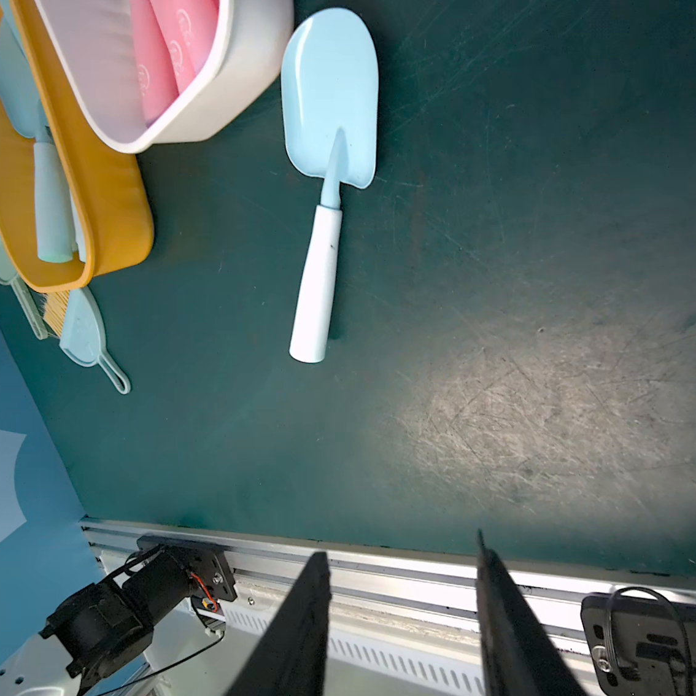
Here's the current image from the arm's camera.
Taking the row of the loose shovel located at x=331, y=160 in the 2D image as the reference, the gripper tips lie below it.
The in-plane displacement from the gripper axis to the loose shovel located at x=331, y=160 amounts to 4.1 centimeters to the left and 7.2 centimeters up.
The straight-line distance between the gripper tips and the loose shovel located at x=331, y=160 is 23.4 centimeters.
